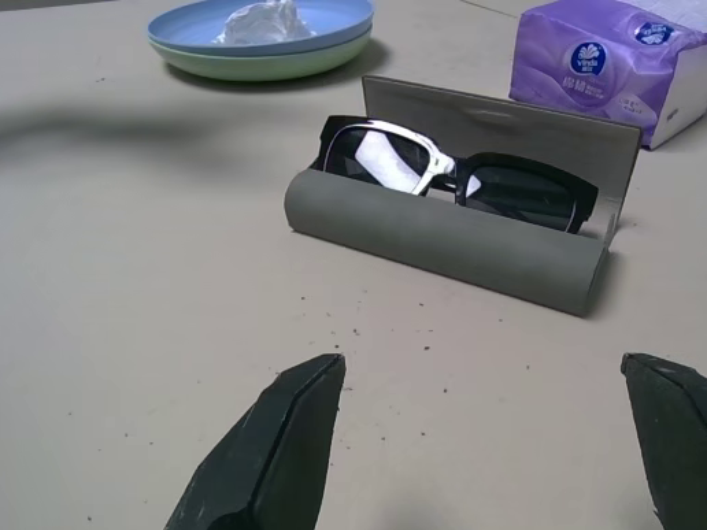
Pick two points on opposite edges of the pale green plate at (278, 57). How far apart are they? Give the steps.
Actual size ~ 14.8 cm
Edges: (168, 63), (357, 54)
Size in the image = sqrt((357 - 168)**2 + (63 - 54)**2) = 189 px
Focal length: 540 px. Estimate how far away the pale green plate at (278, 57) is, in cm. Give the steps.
Depth = focal length * actual size / size in the image = 540 * 14.8 / 189 = 42.3 cm
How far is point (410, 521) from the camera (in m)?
0.156
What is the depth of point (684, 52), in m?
0.317
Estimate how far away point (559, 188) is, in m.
0.252
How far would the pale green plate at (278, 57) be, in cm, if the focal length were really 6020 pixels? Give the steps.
Depth = focal length * actual size / size in the image = 6020 * 14.8 / 189 = 471.4 cm
